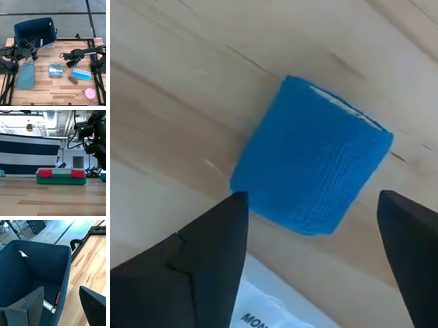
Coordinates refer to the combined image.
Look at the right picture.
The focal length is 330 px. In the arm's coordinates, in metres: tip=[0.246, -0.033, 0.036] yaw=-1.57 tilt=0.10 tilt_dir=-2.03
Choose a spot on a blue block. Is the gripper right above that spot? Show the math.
Blue block: pixel (312, 155)
Spot straight below the gripper: (306, 177)
Offset right in the picture ~ 0.002 m
Offset up in the picture ~ 0.008 m
Picture right, in the arm's axes = (cos(yaw), sin(yaw)) = (cos(-1.57), sin(-1.57)) = (0.001, -1.000)
Picture up, in the arm's axes = (-sin(yaw), cos(yaw)) = (1.000, 0.001)
Move = offset right * picture right + offset up * picture up = 0.002 * (0.001, -1.000) + 0.008 * (1.000, 0.001) = (0.008, -0.002) m
New position = tip + move = (0.246, -0.033) + (0.008, -0.002) = (0.254, -0.035) m
Distance to move = sqrt(0.008**2 + (-0.002)**2) = 0.008 m
Lined up (within 0.02 m)? 0.008 < 0.02, so yes
